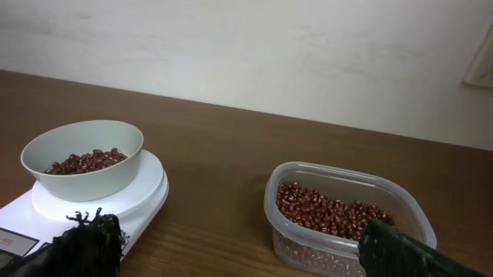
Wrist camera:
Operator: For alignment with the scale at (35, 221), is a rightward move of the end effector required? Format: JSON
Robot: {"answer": false}
